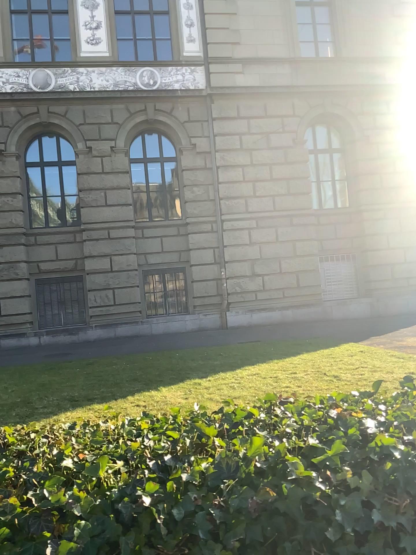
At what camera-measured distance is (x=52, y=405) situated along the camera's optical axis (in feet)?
15.6

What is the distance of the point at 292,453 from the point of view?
144cm

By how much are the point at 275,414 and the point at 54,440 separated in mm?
818

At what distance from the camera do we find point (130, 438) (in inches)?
62.3

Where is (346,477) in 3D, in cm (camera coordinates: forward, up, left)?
(132, -59, -40)

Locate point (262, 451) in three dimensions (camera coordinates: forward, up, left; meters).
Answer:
(1.43, -0.56, -0.17)

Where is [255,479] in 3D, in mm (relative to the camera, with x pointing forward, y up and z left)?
(1305, -588, -138)

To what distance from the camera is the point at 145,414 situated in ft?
6.02

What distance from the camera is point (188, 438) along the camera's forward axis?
157cm

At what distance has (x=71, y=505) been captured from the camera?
1.25 metres

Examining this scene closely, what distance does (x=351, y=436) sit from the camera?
1539 mm

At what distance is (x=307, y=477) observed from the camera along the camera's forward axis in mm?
1330

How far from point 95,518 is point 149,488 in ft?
0.52

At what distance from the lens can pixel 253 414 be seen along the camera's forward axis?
70.4 inches
